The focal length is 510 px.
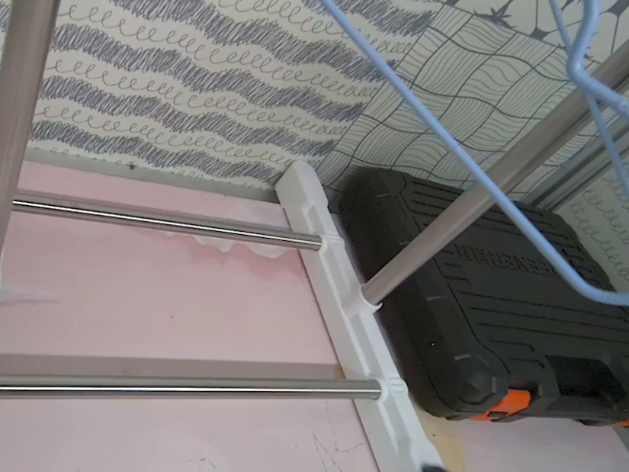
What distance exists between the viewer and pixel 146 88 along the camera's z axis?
1.626 ft

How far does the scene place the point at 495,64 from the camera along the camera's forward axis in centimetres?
65.5

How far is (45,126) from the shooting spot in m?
0.484

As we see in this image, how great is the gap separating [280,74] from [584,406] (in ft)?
1.500

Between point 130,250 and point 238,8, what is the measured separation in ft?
0.785

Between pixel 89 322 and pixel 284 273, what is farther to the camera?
pixel 284 273

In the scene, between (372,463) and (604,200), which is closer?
(372,463)

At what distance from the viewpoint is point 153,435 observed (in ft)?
1.278

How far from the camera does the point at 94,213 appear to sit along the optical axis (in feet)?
1.426

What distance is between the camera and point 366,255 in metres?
0.647

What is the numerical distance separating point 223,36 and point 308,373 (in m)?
0.317

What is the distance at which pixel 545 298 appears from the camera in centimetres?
69.8

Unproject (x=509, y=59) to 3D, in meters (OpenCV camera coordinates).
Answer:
(0.206, -0.188, 0.654)

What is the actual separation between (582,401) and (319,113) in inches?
15.66

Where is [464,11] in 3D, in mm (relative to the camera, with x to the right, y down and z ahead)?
(142, -215, 576)

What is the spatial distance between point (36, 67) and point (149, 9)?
0.238 m

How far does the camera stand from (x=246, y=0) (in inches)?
18.36

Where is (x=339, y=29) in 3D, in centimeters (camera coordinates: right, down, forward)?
(2.0, -19.4, 53.3)

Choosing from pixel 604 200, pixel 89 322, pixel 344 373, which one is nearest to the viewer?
pixel 89 322

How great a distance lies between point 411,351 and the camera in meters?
0.579

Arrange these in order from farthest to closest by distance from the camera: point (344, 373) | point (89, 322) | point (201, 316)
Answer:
point (344, 373), point (201, 316), point (89, 322)

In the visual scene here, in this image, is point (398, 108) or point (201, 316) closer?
point (201, 316)

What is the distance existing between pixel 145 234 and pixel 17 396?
8.55 inches
